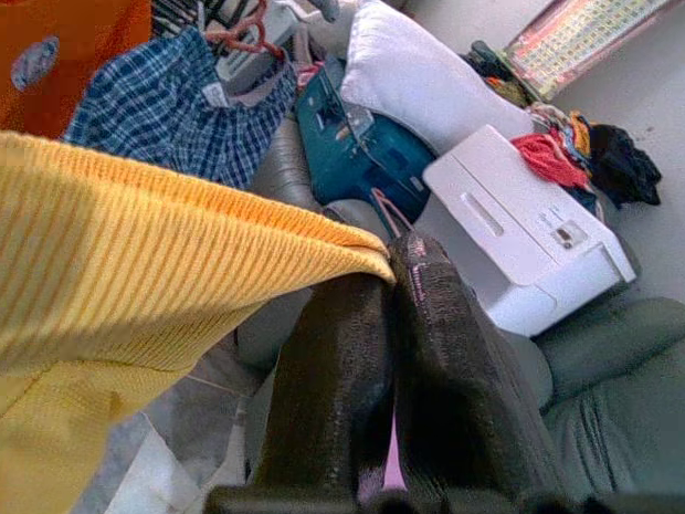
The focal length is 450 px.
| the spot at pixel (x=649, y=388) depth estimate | 919 millimetres |
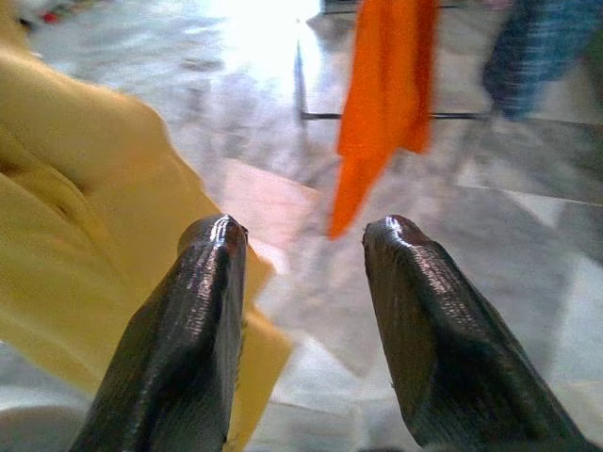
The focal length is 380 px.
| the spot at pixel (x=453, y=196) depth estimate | 989 millimetres |
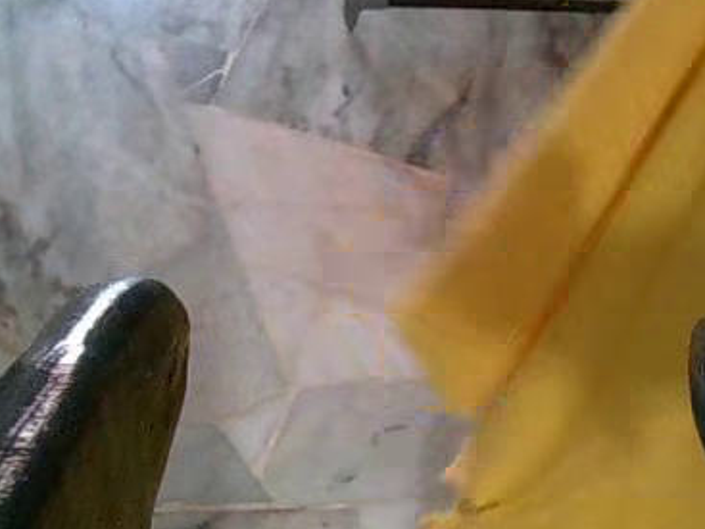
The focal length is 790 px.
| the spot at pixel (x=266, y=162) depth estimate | 912 millimetres |
